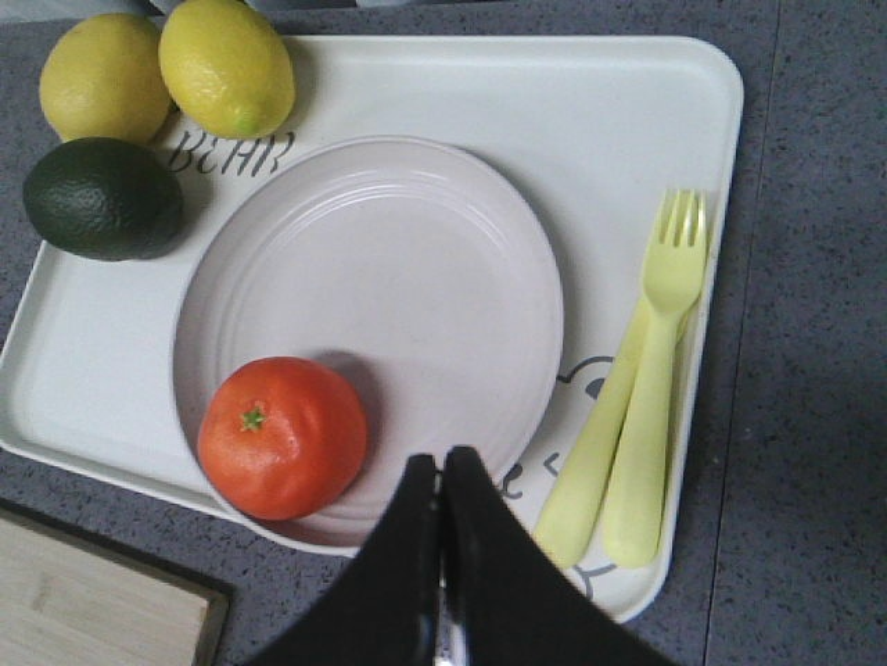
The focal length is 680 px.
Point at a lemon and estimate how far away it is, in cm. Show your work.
Position in the image: (226, 65)
Endpoints: (161, 69), (291, 69)
Apparent size = 291 − 161 = 130 px
Physical size ≈ 6.5 cm
Depth = focal length × physical size / apparent size = 680 × 6.5 / 130 = 34.0 cm
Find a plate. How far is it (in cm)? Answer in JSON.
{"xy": [390, 262], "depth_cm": 35.2}
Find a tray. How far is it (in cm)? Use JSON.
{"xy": [596, 124], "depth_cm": 33.6}
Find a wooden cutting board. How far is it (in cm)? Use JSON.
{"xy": [85, 604], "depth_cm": 33.4}
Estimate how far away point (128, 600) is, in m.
0.326
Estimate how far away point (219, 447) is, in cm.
28.4
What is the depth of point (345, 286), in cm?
35.7
